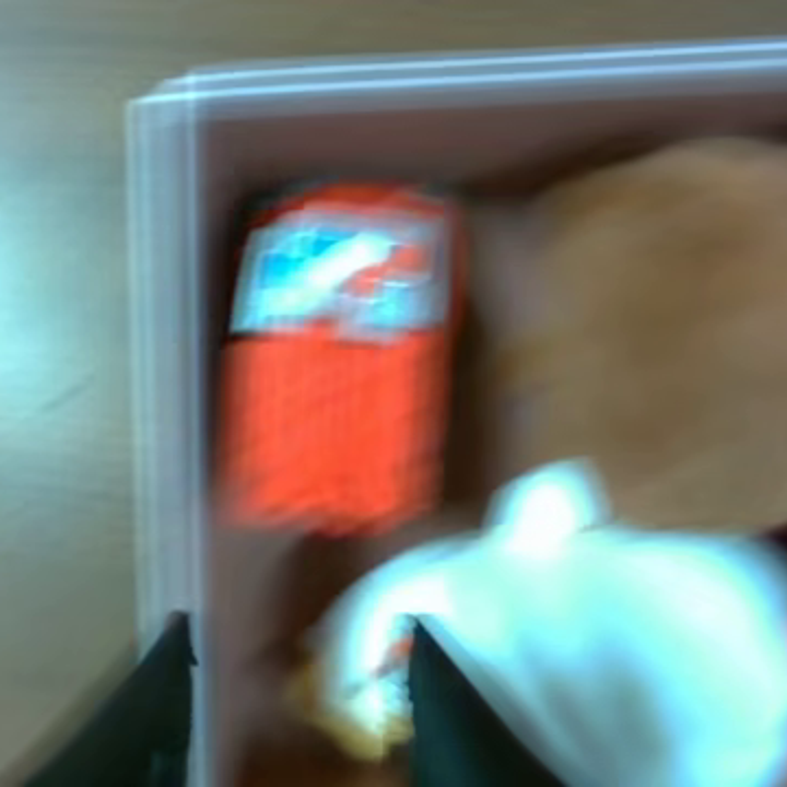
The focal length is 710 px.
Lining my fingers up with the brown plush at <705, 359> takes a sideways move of 92 millimeters right.
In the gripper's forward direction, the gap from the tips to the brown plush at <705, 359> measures 77 millimeters.
